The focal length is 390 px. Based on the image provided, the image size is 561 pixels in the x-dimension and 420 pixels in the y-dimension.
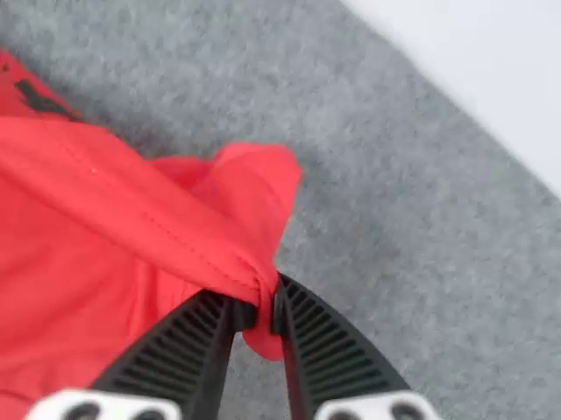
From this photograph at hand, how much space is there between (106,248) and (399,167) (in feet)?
0.743

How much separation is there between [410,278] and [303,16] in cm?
22.4

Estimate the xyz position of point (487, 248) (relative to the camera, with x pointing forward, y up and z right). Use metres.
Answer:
(0.355, -0.034, 0.178)

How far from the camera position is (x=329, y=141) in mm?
304

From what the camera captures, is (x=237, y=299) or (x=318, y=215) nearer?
(x=237, y=299)

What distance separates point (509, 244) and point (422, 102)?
0.155 metres

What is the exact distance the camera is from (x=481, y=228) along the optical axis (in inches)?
13.90

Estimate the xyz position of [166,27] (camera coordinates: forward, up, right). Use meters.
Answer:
(0.264, 0.122, -0.081)

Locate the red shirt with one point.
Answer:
(115, 237)

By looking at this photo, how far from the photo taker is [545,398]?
374 millimetres

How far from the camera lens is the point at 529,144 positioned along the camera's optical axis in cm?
35.1

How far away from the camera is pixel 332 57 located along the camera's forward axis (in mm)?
308

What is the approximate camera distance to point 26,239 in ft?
0.695

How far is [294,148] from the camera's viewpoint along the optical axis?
0.964 feet

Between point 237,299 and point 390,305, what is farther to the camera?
point 390,305

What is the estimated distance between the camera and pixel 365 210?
0.314m

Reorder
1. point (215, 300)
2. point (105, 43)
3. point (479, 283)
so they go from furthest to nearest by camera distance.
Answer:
point (479, 283) → point (105, 43) → point (215, 300)

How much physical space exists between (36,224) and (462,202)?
31.8cm
